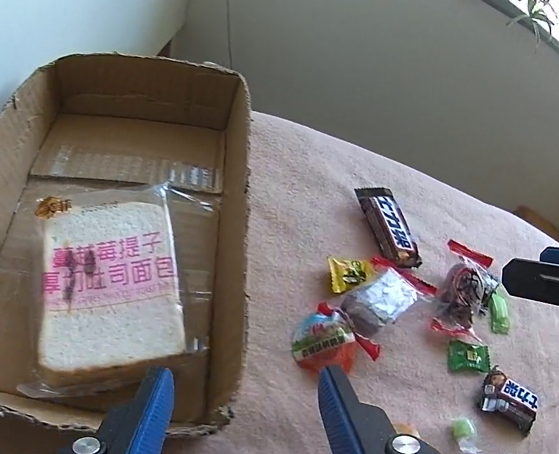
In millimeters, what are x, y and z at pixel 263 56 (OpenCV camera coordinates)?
(-25, -344, 699)

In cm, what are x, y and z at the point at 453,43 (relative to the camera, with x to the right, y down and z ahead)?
(34.0, -36.3, 61.0)

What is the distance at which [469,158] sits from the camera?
2.681 feet

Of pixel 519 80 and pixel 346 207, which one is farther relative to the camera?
pixel 519 80

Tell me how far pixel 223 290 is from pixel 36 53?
10.37 inches

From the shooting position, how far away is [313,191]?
312mm

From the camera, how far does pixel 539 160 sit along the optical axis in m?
0.768

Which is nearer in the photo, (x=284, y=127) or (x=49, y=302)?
(x=49, y=302)

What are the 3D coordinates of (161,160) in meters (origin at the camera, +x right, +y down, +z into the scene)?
(-0.090, -0.053, 0.278)

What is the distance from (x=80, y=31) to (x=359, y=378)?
407 mm

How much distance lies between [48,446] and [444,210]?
1.265 feet

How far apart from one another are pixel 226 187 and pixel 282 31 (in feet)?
1.709

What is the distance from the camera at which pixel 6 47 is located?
206 mm

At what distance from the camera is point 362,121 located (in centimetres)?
79.4

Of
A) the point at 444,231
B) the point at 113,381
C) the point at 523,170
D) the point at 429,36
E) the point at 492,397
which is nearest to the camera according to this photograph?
the point at 113,381

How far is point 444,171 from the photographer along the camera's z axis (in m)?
0.864

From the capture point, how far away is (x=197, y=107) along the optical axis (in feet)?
0.981

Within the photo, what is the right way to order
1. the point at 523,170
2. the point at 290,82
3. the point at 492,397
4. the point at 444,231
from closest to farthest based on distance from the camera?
1. the point at 492,397
2. the point at 444,231
3. the point at 290,82
4. the point at 523,170

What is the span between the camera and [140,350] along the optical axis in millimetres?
165

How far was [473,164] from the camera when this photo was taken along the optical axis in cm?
82.8

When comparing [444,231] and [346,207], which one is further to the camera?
[444,231]

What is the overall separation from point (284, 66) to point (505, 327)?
2.031 feet

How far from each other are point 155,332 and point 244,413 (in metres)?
0.074
